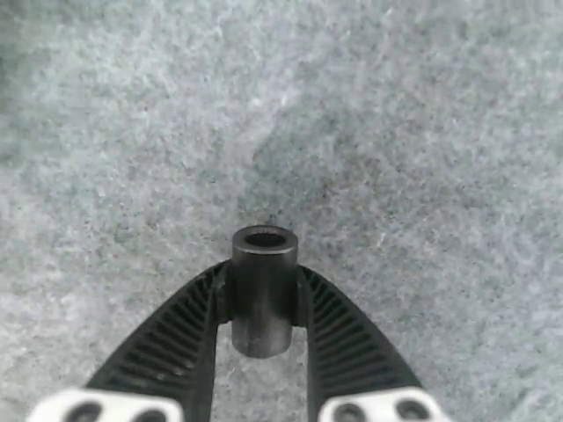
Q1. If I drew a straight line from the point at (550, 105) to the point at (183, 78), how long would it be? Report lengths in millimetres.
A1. 122 millimetres

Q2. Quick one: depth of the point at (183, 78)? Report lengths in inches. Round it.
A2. 5 inches

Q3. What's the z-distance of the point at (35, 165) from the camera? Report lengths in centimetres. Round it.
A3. 13 centimetres

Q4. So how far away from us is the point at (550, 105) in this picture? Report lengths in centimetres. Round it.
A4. 13 centimetres

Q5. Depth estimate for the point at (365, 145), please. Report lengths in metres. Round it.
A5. 0.13 metres

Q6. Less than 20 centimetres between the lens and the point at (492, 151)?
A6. yes

